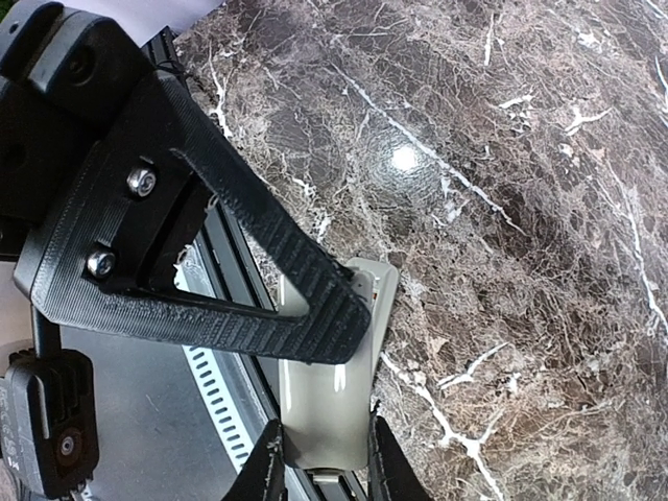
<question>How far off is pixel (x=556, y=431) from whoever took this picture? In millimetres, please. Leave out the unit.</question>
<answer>245</answer>
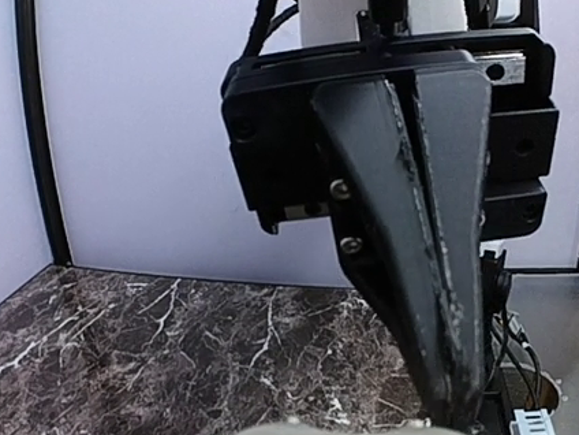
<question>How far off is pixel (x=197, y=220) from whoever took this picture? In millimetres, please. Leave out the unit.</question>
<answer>832</answer>
